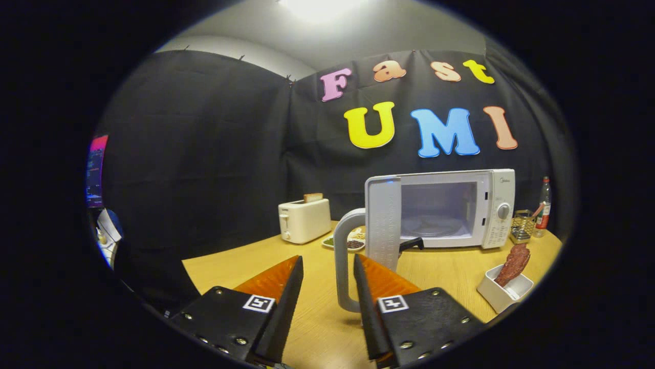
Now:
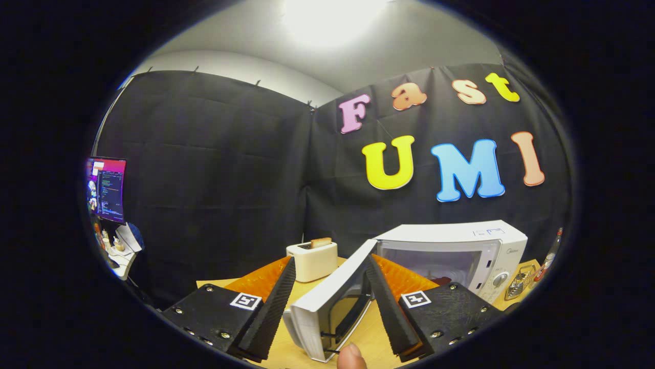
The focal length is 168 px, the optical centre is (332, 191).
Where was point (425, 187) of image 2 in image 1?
[406, 146]
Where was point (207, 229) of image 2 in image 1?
[189, 200]
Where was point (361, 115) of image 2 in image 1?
[342, 85]
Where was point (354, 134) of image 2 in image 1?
[335, 101]
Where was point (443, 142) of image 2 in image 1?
[422, 108]
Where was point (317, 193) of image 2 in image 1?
[298, 158]
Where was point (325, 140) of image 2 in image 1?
[305, 108]
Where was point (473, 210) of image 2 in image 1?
[452, 166]
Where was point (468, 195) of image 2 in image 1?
[447, 152]
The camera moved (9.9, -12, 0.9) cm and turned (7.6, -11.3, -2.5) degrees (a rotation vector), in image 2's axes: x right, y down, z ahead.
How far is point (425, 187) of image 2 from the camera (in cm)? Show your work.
Same point in image 1: (406, 146)
Lens distortion: too large to triangulate
Depth by eye ≈ 67.3 cm
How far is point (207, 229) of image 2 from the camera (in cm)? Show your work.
Same point in image 1: (189, 200)
Lens distortion: too large to triangulate
Depth by eye ≈ 67.8 cm
